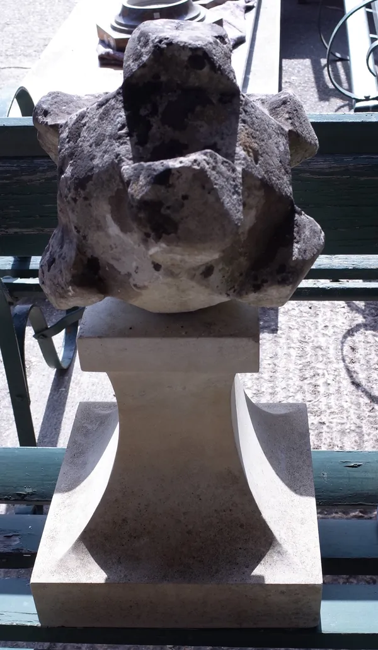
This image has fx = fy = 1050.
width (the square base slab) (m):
0.230
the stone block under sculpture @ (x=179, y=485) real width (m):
0.213
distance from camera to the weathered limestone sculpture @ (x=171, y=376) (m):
0.821
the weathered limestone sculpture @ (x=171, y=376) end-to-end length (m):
0.455
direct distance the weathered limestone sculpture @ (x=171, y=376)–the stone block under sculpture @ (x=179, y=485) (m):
0.110
